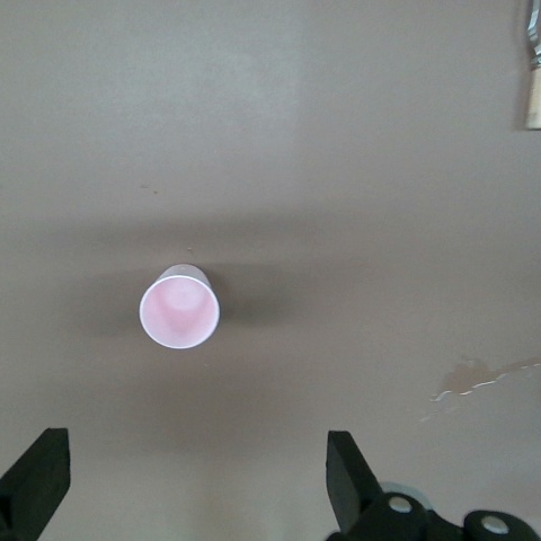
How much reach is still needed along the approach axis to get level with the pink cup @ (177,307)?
Depth-wise, along the approach, the pink cup @ (177,307) lies in front of the fingers by 0.340m.

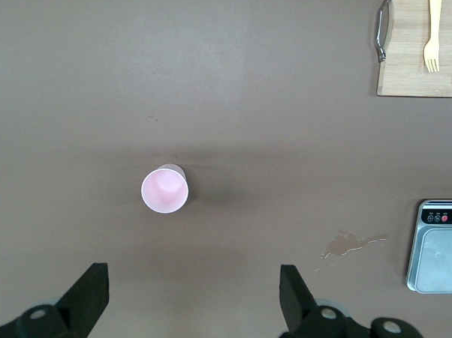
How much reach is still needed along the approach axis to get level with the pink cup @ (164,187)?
Depth-wise, along the approach, the pink cup @ (164,187) lies in front of the fingers by 0.386m.

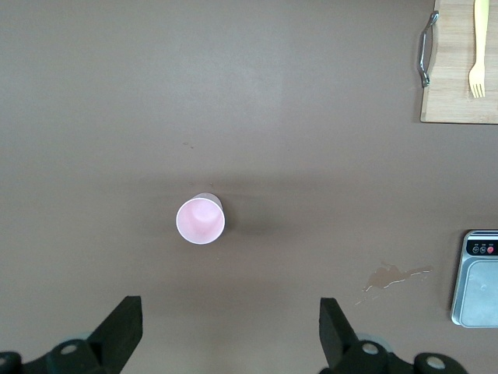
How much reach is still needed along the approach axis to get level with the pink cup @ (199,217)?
Depth-wise, along the approach, the pink cup @ (199,217) lies in front of the fingers by 0.386m.

